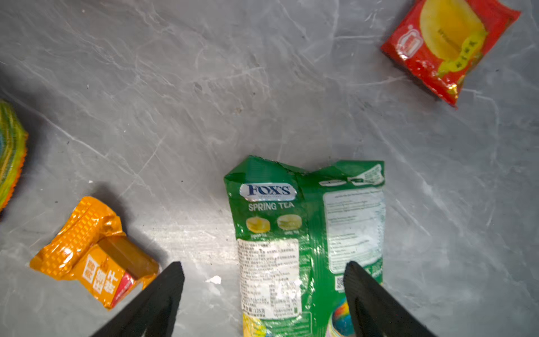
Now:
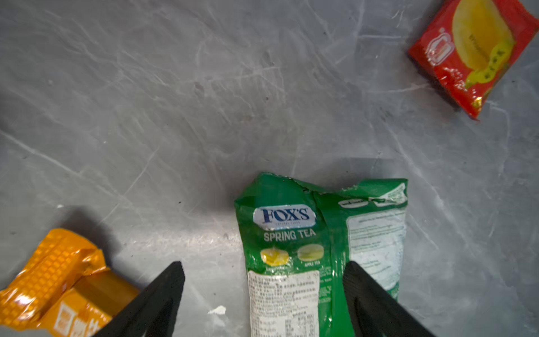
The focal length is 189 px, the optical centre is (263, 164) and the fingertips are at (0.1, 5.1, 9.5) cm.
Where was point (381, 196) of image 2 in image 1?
[358, 176]
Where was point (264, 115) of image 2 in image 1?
[252, 108]
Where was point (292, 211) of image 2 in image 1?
[275, 188]
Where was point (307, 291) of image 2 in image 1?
[288, 258]
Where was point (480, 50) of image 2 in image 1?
[451, 42]
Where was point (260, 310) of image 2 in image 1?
[247, 274]
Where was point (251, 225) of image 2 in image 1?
[238, 198]
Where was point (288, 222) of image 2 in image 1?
[270, 195]
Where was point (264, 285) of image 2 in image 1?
[249, 250]
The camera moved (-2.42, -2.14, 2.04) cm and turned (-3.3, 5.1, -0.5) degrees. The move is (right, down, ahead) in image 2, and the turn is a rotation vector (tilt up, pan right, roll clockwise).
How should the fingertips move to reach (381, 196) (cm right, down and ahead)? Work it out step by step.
Same point in image 1: (358, 176)
Lens distortion: small
Corrected for the turn = (358, 176) rotated by (3.3, -5.1, 0.5) degrees = (338, 166)
Disparity in x = 338 - 381 = -43 px
Pixels from centre = 338 - 263 = 75 px
Depth = (focal length × move right - pixels from centre × move ahead) / disparity = (189 × (-2.42) - 75 × 2.04) / (-43) = (-457.38 - 153) / (-43) = -610.38 / (-43) = 14.2 cm
Right of the camera ≈ 8.9 cm
Down from the camera ≈ 2.2 cm
From the fingertips = (right, down, depth) - fingertips = (8.9, 2.2, 14.2) - (0.1, 5.1, 9.5) = (8.8, -2.9, 4.7) cm
If I closed now, would that point be between the fingertips? no
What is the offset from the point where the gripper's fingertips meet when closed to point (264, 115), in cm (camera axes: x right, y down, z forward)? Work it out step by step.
Same point in image 1: (252, 108)
Lens distortion: small
Corrected for the turn = (252, 108) rotated by (3.3, -5.1, 0.5) degrees = (235, 95)
Disparity in x = 235 - 264 = -29 px
Pixels from centre = 235 - 263 = -28 px
Depth = (focal length × move right - pixels from centre × move ahead) / disparity = (189 × (-2.42) - (-28) × 2.04) / (-29) = (-457.38 - (-57.12)) / (-29) = -400.26 / (-29) = 13.8 cm
Right of the camera ≈ 0.1 cm
Down from the camera ≈ -3.4 cm
From the fingertips = (right, down, depth) - fingertips = (0.1, -3.4, 13.8) - (0.1, 5.1, 9.5) = (0.0, -8.5, 4.3) cm
If I closed now, would that point be between the fingertips? no
